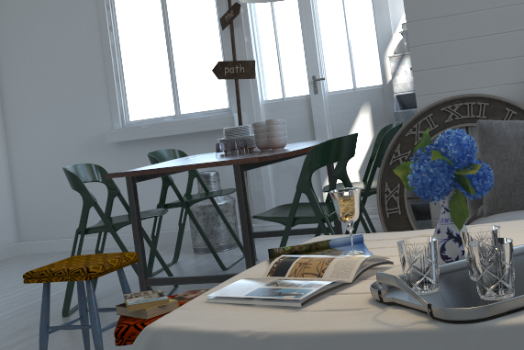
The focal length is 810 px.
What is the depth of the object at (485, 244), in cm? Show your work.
Endpoints: (476, 226), (476, 281)
Actual size ≈ 12.9 cm
Size in pixels = 281 - 226 = 55 px
Depth = focal length × actual size / size in pixels = 810 × 12.9 / 55 = 190.0 cm
